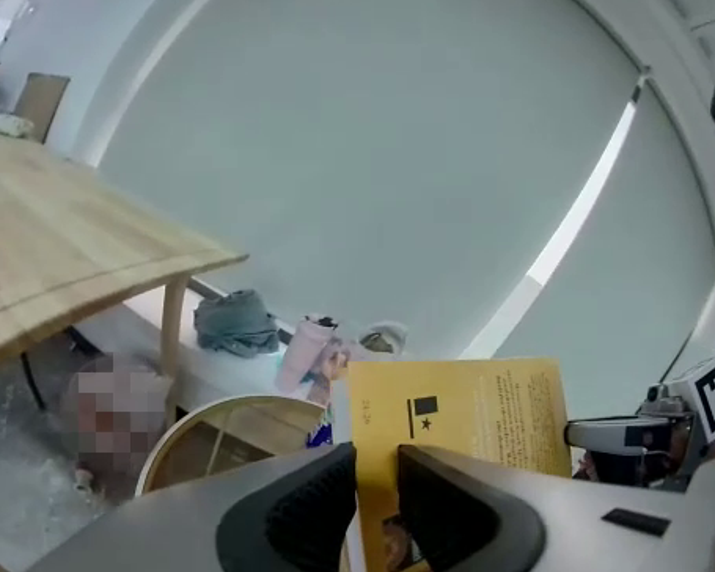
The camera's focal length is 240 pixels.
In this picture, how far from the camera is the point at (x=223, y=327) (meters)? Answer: 0.668 m
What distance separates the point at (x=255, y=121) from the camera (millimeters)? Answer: 717 mm
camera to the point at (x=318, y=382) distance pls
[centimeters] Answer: 68.0 cm
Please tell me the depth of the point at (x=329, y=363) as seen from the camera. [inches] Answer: 26.9 in
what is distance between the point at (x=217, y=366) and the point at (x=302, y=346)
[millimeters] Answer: 280 mm
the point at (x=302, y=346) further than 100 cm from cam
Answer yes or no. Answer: no
